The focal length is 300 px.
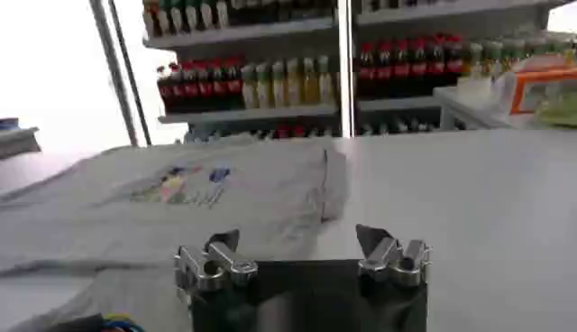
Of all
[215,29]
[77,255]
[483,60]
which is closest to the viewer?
[77,255]

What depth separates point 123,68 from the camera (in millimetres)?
2140

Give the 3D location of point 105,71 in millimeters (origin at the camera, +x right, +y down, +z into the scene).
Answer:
(-1343, -721, 2136)

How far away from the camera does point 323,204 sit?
1.120 ft

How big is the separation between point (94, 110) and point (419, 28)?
2.350 metres

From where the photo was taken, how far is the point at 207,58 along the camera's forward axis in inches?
54.01

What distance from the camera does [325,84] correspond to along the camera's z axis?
4.097ft

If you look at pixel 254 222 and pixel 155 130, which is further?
pixel 155 130

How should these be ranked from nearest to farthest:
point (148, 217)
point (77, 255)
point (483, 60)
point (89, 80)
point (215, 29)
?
1. point (77, 255)
2. point (148, 217)
3. point (483, 60)
4. point (215, 29)
5. point (89, 80)

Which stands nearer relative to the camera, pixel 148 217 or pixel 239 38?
pixel 148 217

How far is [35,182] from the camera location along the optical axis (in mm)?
449

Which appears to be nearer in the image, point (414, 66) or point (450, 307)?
point (450, 307)

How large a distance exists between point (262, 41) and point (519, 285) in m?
1.310

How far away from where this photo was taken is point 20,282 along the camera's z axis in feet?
0.888

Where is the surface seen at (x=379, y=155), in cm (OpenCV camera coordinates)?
(12.9, -2.4, 44.3)

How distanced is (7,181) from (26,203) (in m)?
0.120

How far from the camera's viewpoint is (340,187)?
0.371m

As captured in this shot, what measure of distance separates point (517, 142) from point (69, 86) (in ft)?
9.125

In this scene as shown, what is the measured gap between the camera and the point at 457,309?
21.0cm

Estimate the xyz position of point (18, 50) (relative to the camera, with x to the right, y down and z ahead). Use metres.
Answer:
(-2.001, -0.889, 2.169)

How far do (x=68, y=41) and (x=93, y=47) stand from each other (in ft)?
0.616

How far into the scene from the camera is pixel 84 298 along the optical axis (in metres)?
0.238

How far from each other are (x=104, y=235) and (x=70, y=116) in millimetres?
2640
